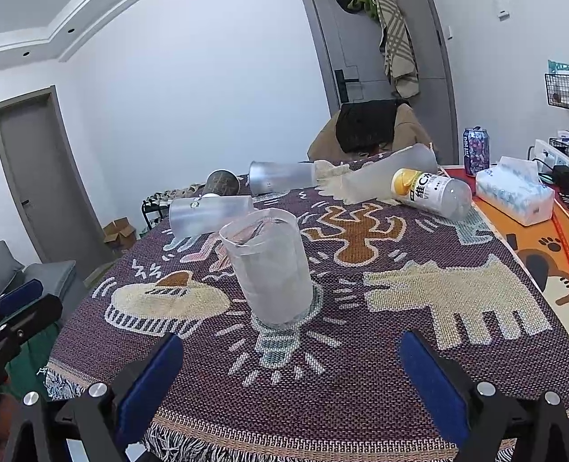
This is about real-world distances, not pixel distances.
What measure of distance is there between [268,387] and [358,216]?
320mm

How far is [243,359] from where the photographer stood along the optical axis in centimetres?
23.7

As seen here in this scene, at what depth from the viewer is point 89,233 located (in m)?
2.357

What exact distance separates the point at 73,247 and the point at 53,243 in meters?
0.242

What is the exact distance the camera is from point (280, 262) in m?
0.226

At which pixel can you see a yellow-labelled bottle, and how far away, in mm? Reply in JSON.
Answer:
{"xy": [431, 194], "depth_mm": 365}

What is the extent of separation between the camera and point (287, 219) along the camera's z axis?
0.244 m

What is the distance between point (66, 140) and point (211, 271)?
112.82 inches

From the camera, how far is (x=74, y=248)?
7.088 ft

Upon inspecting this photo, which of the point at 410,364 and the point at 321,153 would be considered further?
the point at 321,153

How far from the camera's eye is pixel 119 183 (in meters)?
2.310

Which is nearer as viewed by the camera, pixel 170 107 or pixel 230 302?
pixel 230 302

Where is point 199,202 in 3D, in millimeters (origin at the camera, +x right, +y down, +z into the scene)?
(-159, -55, 499)

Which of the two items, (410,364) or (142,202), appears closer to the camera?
(410,364)

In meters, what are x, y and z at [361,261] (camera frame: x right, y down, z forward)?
(0.097, 0.037, 0.334)

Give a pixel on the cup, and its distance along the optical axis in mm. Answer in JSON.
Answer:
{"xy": [271, 275], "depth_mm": 226}

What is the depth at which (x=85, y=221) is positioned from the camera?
7.565 ft

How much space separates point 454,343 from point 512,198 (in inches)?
11.55

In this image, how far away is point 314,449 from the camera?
0.475 feet

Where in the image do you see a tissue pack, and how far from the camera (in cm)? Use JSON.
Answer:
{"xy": [513, 195], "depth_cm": 31.8}
